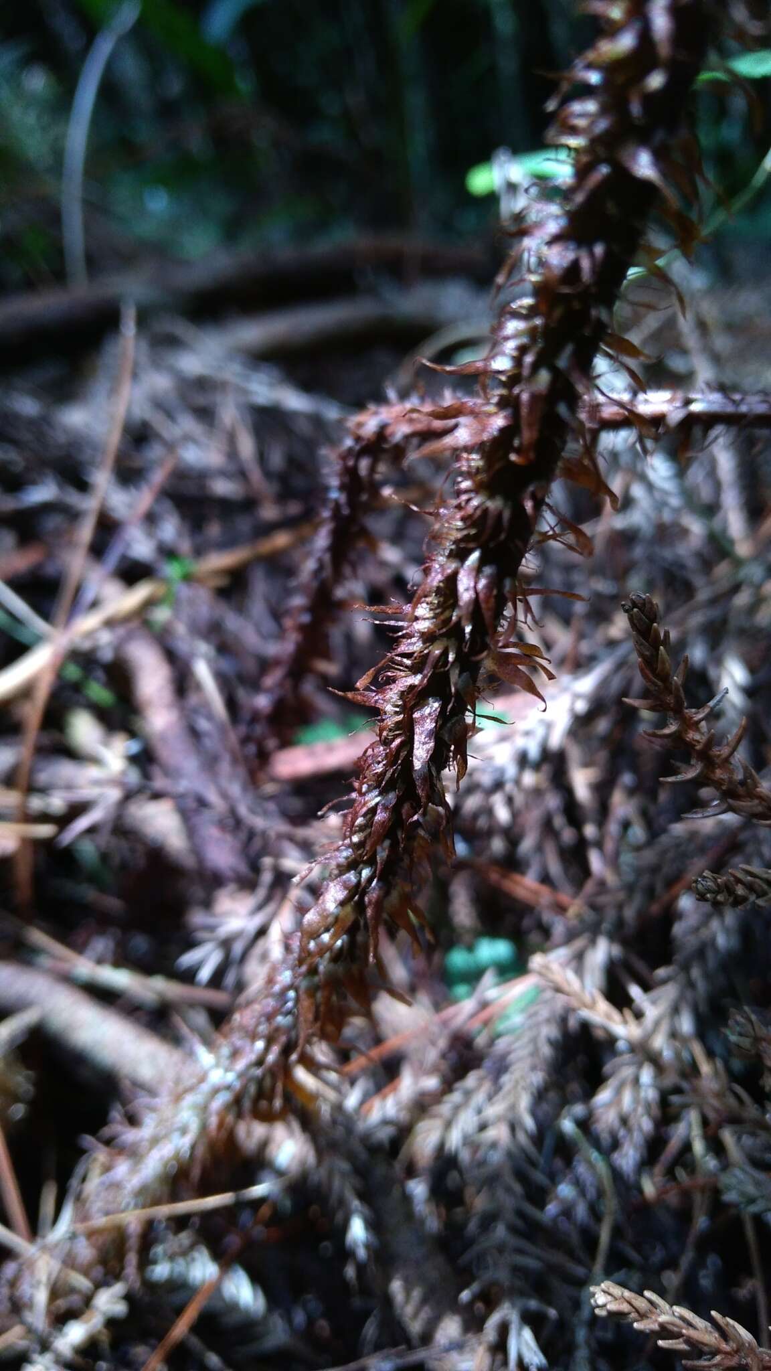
depth reading for the thin dry stick at x=67, y=598 (mm)	267
distance between the spot at pixel x=196, y=1144 and the spot at pixel x=143, y=1005 (mm)	58
sensor-to-spot at pixel x=294, y=1164 distance (mm)	179
the spot at pixel x=143, y=1005 distance from lens (mm)	217
camera range to the spot at pixel x=215, y=537 (mm)	285
the spot at pixel x=196, y=1144 distance to camera (mm)	164
the thin dry stick at x=67, y=598 / the spot at pixel x=215, y=537 distance (mm)	47
